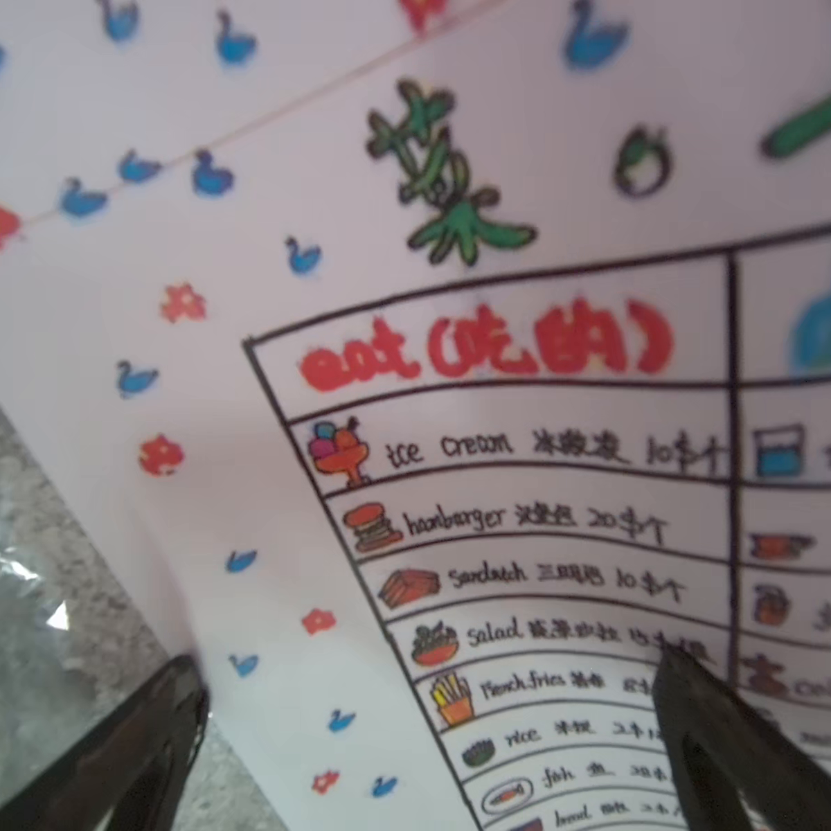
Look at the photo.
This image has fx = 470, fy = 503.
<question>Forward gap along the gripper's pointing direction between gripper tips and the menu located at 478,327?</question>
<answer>About 0.9 cm, forward only.</answer>
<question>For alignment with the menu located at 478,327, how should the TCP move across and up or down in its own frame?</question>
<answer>You'd move 0.8 cm right and 6.6 cm up.</answer>
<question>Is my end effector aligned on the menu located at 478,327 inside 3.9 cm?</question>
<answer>No</answer>
